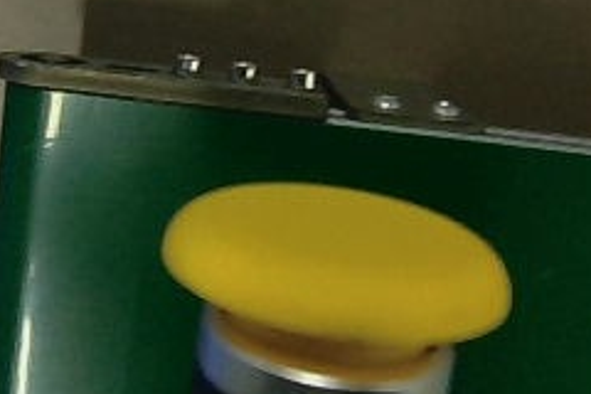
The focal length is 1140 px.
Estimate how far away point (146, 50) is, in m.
0.339
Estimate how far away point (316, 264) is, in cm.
13.2
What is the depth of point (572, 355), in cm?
28.3
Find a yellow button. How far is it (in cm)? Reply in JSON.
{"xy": [309, 259], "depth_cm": 13.4}
